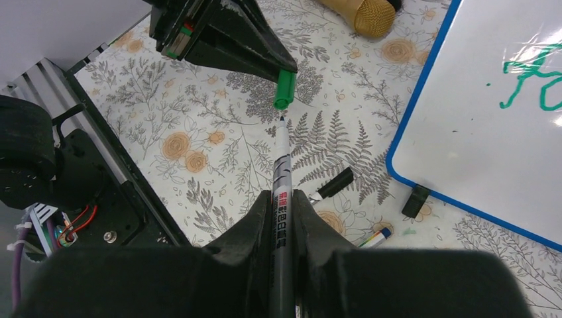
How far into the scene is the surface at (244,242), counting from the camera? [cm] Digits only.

8

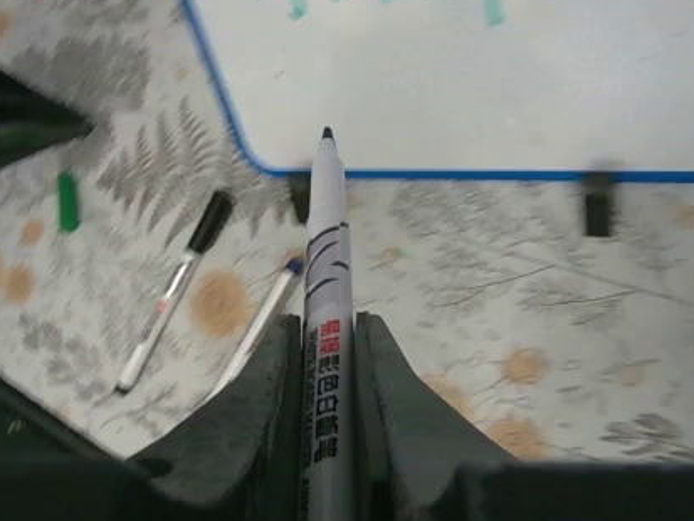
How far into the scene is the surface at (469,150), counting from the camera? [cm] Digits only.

35

